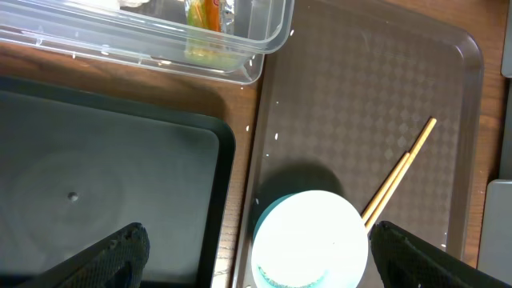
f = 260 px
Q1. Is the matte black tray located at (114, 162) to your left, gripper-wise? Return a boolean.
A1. True

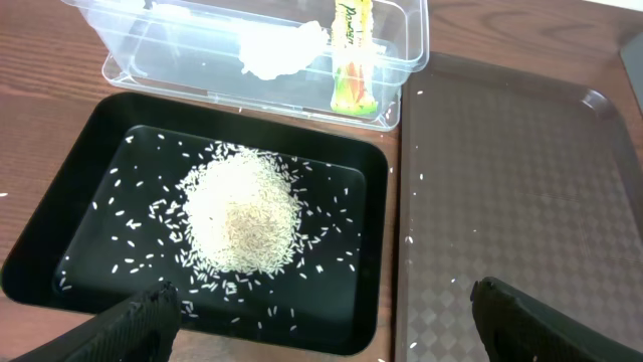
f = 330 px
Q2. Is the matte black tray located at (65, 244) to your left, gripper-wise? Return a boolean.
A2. True

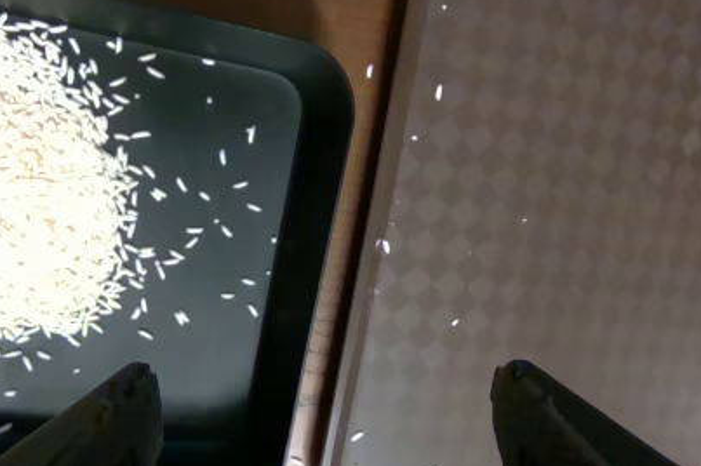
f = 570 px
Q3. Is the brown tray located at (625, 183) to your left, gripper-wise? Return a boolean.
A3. False

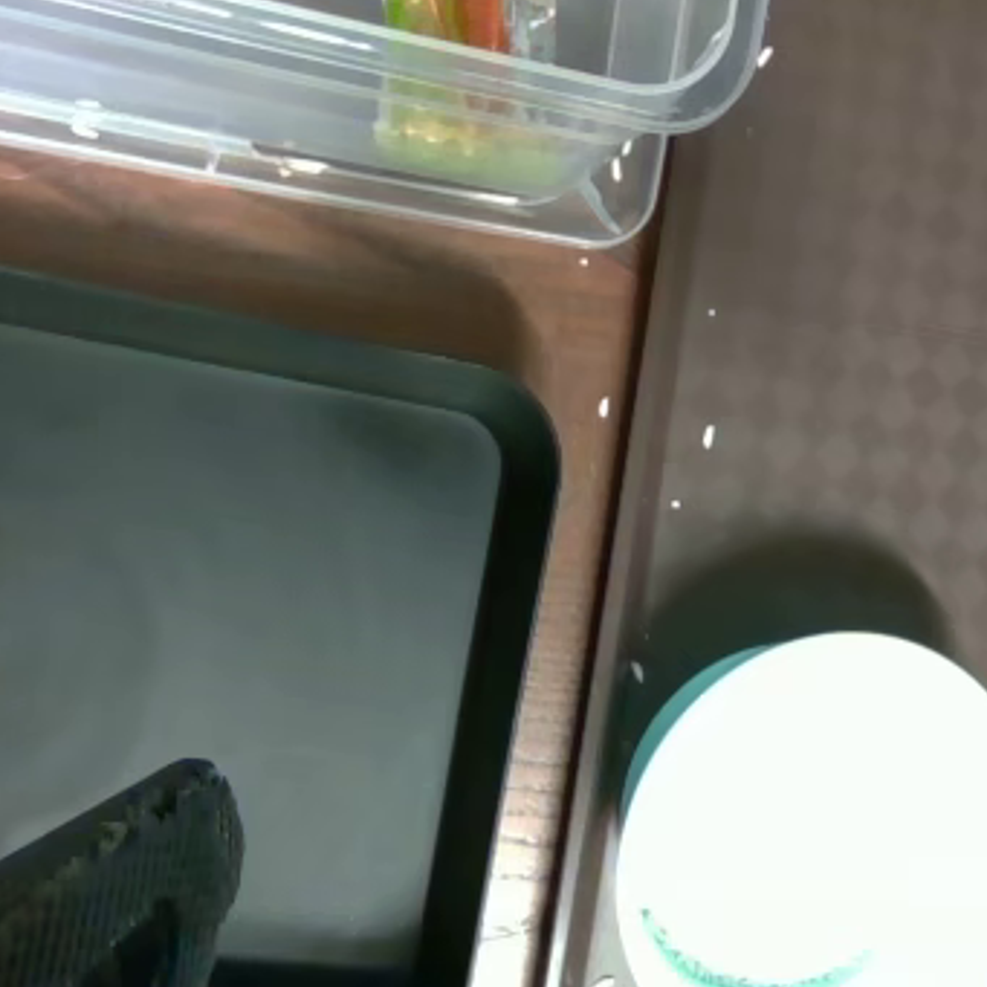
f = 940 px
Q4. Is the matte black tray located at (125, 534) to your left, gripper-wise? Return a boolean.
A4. True

